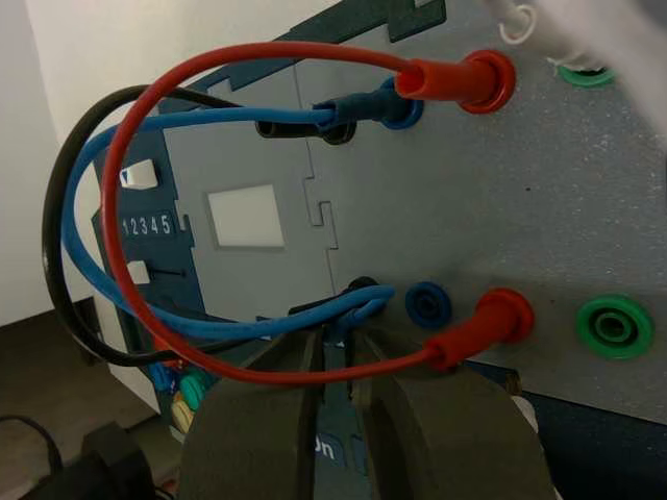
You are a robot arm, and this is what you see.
Give a pixel on an empty blue socket, and its distance along the optical axis in millimeters. Answer: (428, 304), 129 millimeters
Give a pixel on the grey socket panel, and its distance along the optical axis in millimeters. Answer: (539, 192), 102 millimeters
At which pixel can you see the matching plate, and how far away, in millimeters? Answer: No matching plate in view.
Which is closest to the camera between the spot at (228, 178) and the spot at (397, 201)? Answer: The spot at (397, 201).
Let me know the depth of the spot at (522, 448). Answer: 71 millimeters.
